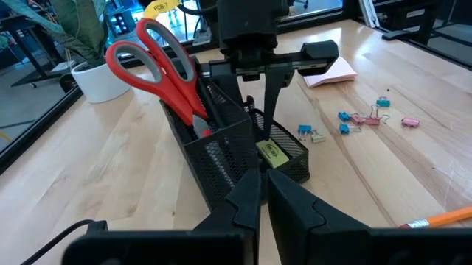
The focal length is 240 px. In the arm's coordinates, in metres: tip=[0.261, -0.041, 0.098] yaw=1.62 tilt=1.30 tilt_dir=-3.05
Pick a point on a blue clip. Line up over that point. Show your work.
Blue clip: pixel (382, 101)
Spot straight below the gripper: below the picture
Gap right in the picture ≈ 0.170 m
Gap up in the picture ≈ 0.209 m
Picture right, in the arm's axes = (cos(yaw), sin(yaw)) = (cos(1.62), sin(1.62)) = (-0.049, 0.999)
Picture up, in the arm's axes = (-sin(yaw), cos(yaw)) = (-0.999, -0.049)
Move = gap right · picture right + gap up · picture up = 0.170 · (-0.049, 0.999) + 0.209 · (-0.999, -0.049) = (-0.217, 0.160) m
Goal = tip + move = (0.261, -0.041) + (-0.217, 0.160) = (0.044, 0.119) m
Length of the move = √((-0.217)² + 0.160²) = 0.270 m
Lined up before moving (within 0.02 m)? 0.270 ≥ 0.02, so no
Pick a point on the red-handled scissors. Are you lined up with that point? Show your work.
Red-handled scissors: pixel (182, 89)
Spot straight below the gripper: below the picture
Gap right in the picture ≈ -0.059 m
Gap up in the picture ≈ 0.116 m
Picture right, in the arm's axes = (cos(yaw), sin(yaw)) = (cos(1.62), sin(1.62)) = (-0.049, 0.999)
Picture up, in the arm's axes = (-sin(yaw), cos(yaw)) = (-0.999, -0.049)
Move = gap right · picture right + gap up · picture up = -0.059 · (-0.049, 0.999) + 0.116 · (-0.999, -0.049) = (-0.113, -0.065) m
Goal = tip + move = (0.261, -0.041) + (-0.113, -0.065) = (0.148, -0.106) m
Length of the move = √((-0.113)² + (-0.065)²) = 0.130 m
Lined up (within 0.02 m)? 0.130 ≥ 0.02, so no
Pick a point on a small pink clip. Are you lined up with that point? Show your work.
Small pink clip: pixel (410, 122)
Spot straight below the gripper: below the picture
Gap right in the picture ≈ 0.179 m
Gap up in the picture ≈ 0.157 m
Picture right, in the arm's axes = (cos(yaw), sin(yaw)) = (cos(1.62), sin(1.62)) = (-0.049, 0.999)
Picture up, in the arm's axes = (-sin(yaw), cos(yaw)) = (-0.999, -0.049)
Move = gap right · picture right + gap up · picture up = 0.179 · (-0.049, 0.999) + 0.157 · (-0.999, -0.049) = (-0.166, 0.171) m
Goal = tip + move = (0.261, -0.041) + (-0.166, 0.171) = (0.095, 0.130) m
Length of the move = √((-0.166)² + 0.171²) = 0.238 m
Lined up (within 0.02 m)? 0.238 ≥ 0.02, so no
